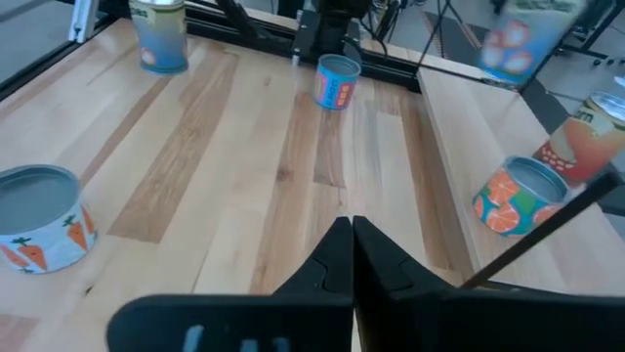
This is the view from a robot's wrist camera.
[request] What would you say the width of the small blue can at [337, 67] is? [cm] Return JSON.
[reply] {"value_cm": 6.1}
[request] Let me know the depth of the orange-patterned can at [584, 143]. [cm] Return JSON.
[reply] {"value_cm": 38.3}
[request] how big is the small blue can at [337, 67] lengthwise
[cm] Return JSON.
[reply] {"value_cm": 8.6}
[request] What's the camera's distance to the small blue can at [337, 67]? [cm] Return JSON.
[reply] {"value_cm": 49.8}
